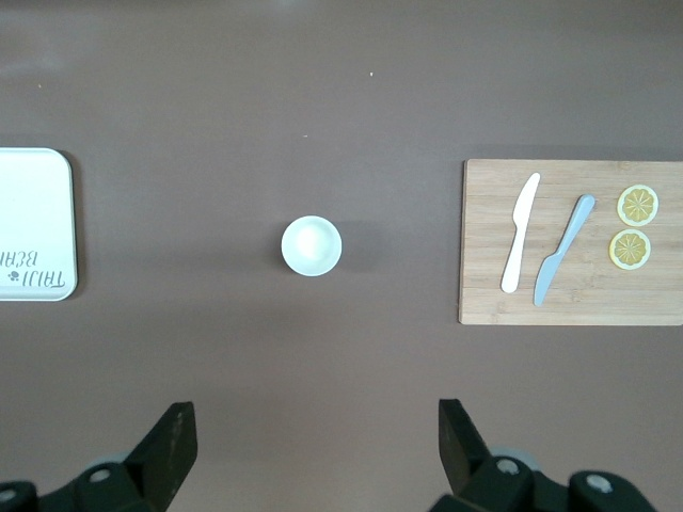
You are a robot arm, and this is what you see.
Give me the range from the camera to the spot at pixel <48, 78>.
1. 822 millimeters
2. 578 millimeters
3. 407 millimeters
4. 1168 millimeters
2
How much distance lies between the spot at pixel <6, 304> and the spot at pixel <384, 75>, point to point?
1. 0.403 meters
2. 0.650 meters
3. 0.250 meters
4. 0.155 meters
2
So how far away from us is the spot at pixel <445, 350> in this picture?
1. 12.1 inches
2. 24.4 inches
2
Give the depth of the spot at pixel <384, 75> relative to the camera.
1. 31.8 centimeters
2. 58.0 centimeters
2
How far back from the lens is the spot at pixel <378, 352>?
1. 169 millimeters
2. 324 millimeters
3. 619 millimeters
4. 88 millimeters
3
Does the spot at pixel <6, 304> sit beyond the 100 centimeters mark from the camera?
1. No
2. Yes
1
